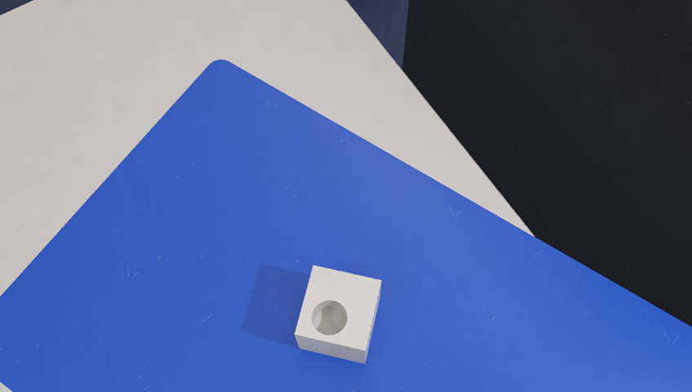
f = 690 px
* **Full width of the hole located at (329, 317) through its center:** 0.03 m
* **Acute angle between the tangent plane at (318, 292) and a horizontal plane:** 0°
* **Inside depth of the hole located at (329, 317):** 0.03 m
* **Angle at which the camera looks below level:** 65°
